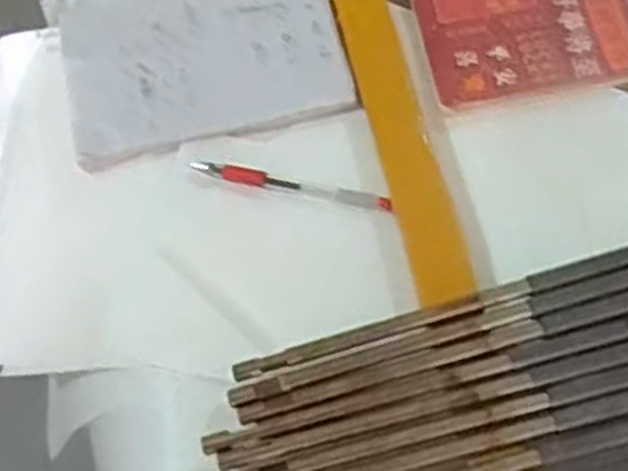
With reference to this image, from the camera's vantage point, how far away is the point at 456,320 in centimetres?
53.3

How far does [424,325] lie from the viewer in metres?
0.536

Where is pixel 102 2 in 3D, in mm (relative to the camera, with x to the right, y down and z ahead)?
(-153, -170, 677)

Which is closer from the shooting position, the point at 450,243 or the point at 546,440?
the point at 546,440

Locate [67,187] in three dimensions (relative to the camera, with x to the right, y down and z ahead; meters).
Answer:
(-0.167, -0.033, 0.638)

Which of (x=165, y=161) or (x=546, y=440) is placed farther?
(x=165, y=161)

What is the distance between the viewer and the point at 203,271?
0.591 m

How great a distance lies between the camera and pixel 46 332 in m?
0.635

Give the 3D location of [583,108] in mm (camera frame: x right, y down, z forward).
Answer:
(181, -86, 605)

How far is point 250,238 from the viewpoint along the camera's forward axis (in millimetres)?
595

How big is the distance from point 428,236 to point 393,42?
154 mm

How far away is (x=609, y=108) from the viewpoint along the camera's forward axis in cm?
60.4

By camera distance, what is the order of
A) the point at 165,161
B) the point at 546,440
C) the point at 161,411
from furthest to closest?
the point at 165,161, the point at 161,411, the point at 546,440

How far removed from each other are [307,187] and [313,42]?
4.61 inches

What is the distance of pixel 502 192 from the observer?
0.585 metres

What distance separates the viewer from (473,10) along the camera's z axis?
0.653 m

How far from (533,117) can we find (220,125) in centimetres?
21.3

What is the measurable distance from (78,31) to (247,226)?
0.201m

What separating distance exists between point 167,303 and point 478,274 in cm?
19.7

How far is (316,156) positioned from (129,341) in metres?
0.170

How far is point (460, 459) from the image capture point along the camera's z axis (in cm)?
49.9

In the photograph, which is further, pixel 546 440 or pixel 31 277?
pixel 31 277

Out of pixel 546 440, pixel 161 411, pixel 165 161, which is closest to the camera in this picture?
pixel 546 440
